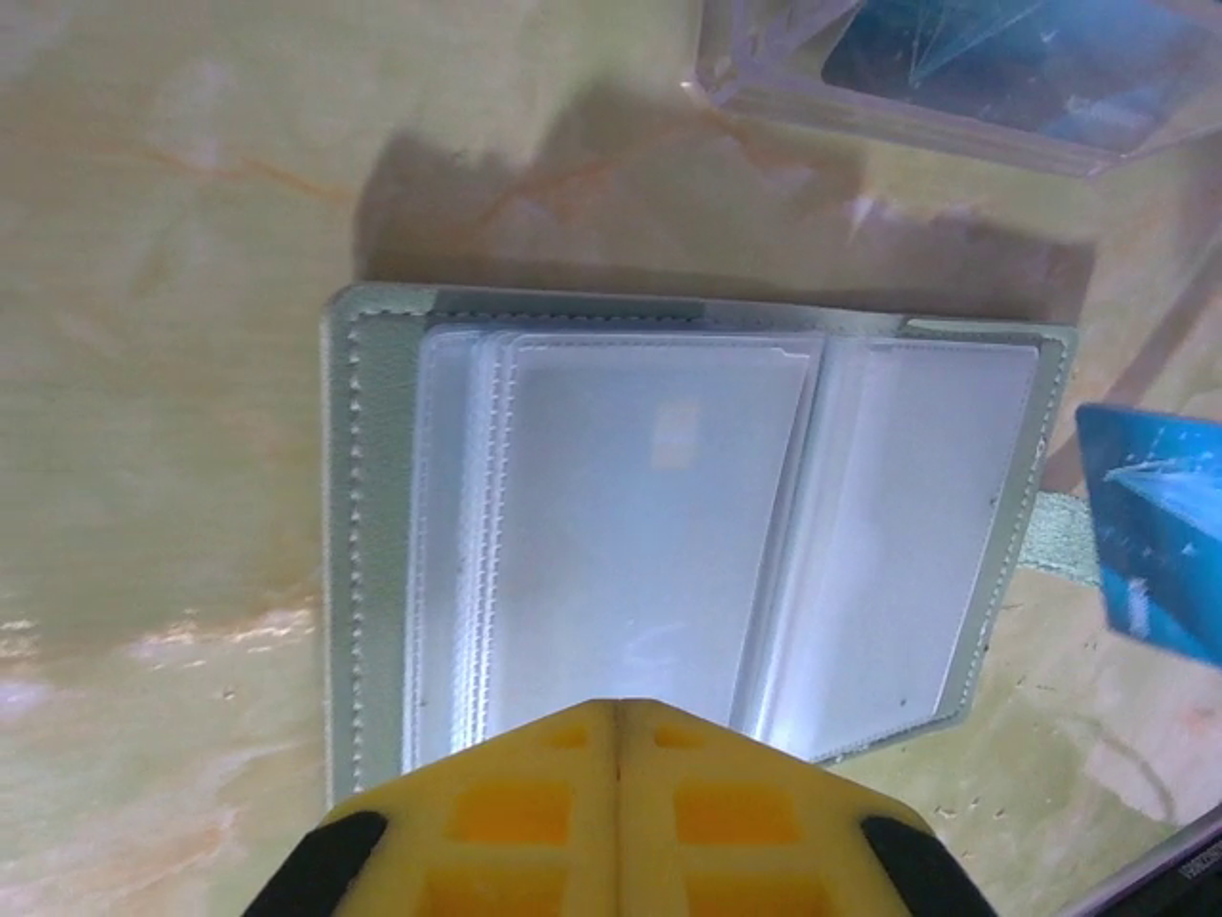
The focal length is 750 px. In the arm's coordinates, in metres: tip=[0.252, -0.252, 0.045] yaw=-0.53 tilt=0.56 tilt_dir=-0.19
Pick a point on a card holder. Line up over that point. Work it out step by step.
Card holder: at (363, 553)
Where the gripper would land: (549, 616)
Error right in the picture ≈ -0.025 m
Error up in the picture ≈ 0.012 m
Picture right, in the arm's axes = (cos(yaw), sin(yaw)) = (cos(-0.53), sin(-0.53)) = (0.863, -0.506)
Picture up, in the arm's axes = (-sin(yaw), cos(yaw)) = (0.506, 0.863)
Move = error right × picture right + error up × picture up = -0.025 × (0.863, -0.506) + 0.012 × (0.506, 0.863) = (-0.016, 0.023) m
Target = tip + move = (0.252, -0.252) + (-0.016, 0.023) = (0.236, -0.229) m
Distance to move = √((-0.016)² + 0.023²) = 0.028 m
Already lined up (within 0.02 m)? 0.028 ≥ 0.02, so no
